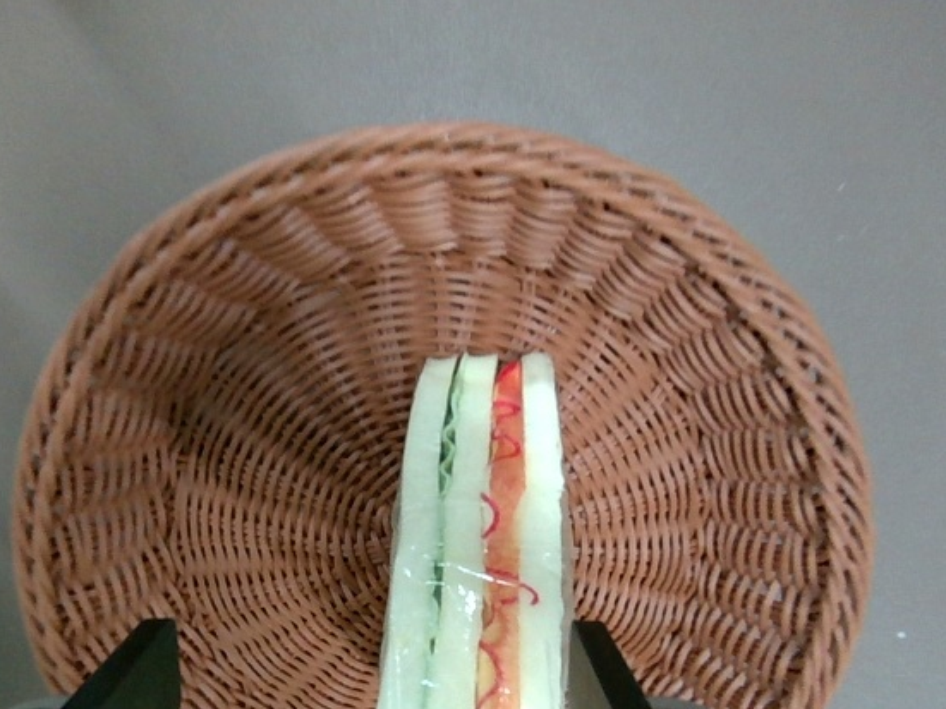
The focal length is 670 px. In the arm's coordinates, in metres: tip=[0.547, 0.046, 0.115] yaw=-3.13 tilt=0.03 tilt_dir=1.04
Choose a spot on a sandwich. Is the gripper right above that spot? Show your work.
Sandwich: at (474, 598)
Spot straight below the gripper: (388, 573)
Error right in the picture ≈ 0.025 m
Error up in the picture ≈ -0.004 m
Picture right, in the arm's axes = (cos(yaw), sin(yaw)) = (cos(-3.13), sin(-3.13)) = (-1.000, -0.012)
Picture up, in the arm's axes = (-sin(yaw), cos(yaw)) = (0.012, -1.000)
Move = error right * picture right + error up * picture up = 0.025 * (-1.000, -0.012) + (-0.004) * (0.012, -1.000) = (-0.025, 0.004) m
Target = tip + move = (0.547, 0.046) + (-0.025, 0.004) = (0.522, 0.050) m
Length of the move = sqrt((-0.025)^2 + 0.004^2) = 0.025 m
Lined up (within 0.02 m)? 0.025 >= 0.02, so no
